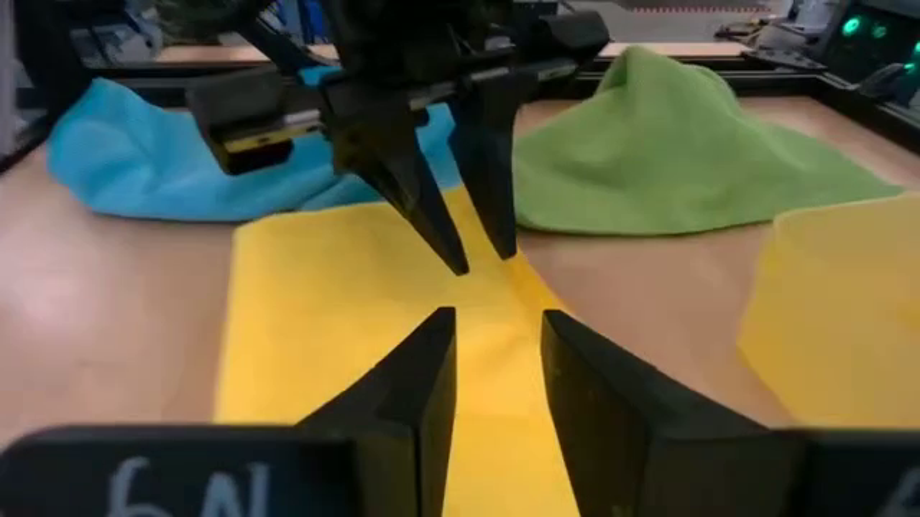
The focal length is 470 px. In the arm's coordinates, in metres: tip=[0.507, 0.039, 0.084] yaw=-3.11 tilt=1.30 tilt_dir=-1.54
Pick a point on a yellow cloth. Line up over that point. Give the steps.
Yellow cloth: at (339, 282)
Spot straight below the gripper: (489, 513)
Gap right in the image ≈ -0.073 m
Gap up in the image ≈ 0.108 m
Image right, in the arm's axes = (cos(yaw), sin(yaw)) = (cos(-3.11), sin(-3.11)) = (-1.000, -0.032)
Image up, in the arm's axes = (-sin(yaw), cos(yaw)) = (0.032, -1.000)
Move = gap right × image right + gap up × image up = -0.073 × (-1.000, -0.032) + 0.108 × (0.032, -1.000) = (0.076, -0.106) m
Goal = tip + move = (0.507, 0.039) + (0.076, -0.106) = (0.583, -0.067) m
Distance to move = √(0.076² + (-0.106)²) = 0.130 m
Lined up before moving (within 0.02 m)? 0.130 ≥ 0.02, so no
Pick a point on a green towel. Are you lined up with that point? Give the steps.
Green towel: at (653, 162)
Spot straight below the gripper: (489, 513)
Gap right in the image ≈ 0.119 m
Gap up in the image ≈ 0.213 m
Image right, in the arm's axes = (cos(yaw), sin(yaw)) = (cos(-3.11), sin(-3.11)) = (-1.000, -0.032)
Image up, in the arm's axes = (-sin(yaw), cos(yaw)) = (0.032, -1.000)
Move = gap right × image right + gap up × image up = 0.119 × (-1.000, -0.032) + 0.213 × (0.032, -1.000) = (-0.112, -0.217) m
Goal = tip + move = (0.507, 0.039) + (-0.112, -0.217) = (0.395, -0.178) m
Distance to move = √((-0.112)² + (-0.217)²) = 0.244 m
Lined up (within 0.02 m)? 0.244 ≥ 0.02, so no
